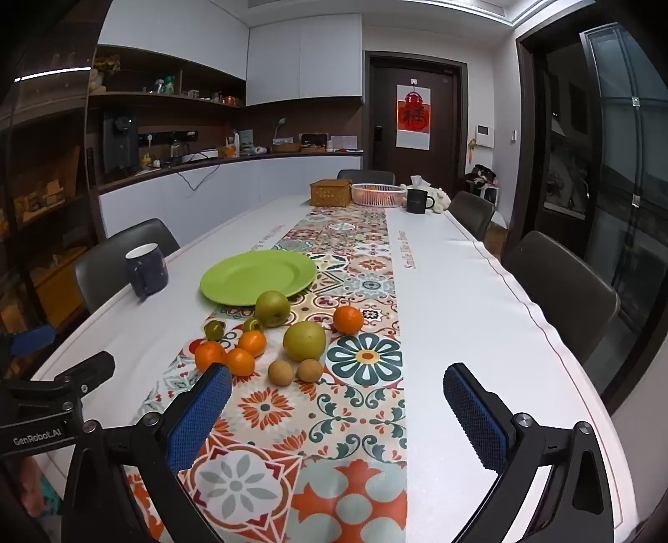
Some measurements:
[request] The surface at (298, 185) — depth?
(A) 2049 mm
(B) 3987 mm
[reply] (A)
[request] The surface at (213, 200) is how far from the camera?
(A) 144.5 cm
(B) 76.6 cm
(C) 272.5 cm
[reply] (A)
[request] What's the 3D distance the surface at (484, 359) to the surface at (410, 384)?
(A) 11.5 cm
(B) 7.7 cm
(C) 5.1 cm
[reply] (A)
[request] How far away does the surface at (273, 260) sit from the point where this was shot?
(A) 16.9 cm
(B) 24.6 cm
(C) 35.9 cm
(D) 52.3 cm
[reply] (D)
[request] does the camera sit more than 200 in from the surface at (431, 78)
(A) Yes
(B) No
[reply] (B)
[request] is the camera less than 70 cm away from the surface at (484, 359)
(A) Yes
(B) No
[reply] (A)
